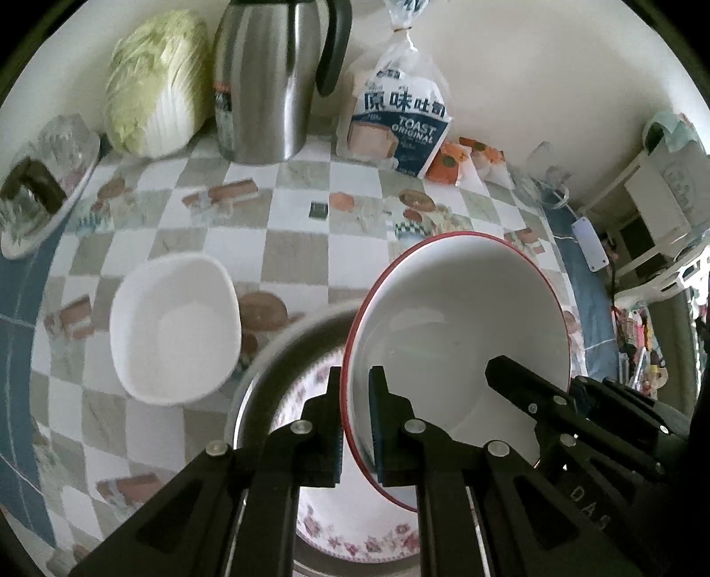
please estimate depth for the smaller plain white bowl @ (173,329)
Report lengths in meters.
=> Roughly 0.214 meters
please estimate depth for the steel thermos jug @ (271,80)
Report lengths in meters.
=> Roughly 0.204 meters
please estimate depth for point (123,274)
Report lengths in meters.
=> Roughly 0.215 meters
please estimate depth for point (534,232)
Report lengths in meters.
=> Roughly 0.394 meters
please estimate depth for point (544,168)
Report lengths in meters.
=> Roughly 0.359 meters
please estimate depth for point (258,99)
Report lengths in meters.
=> Roughly 0.220 meters
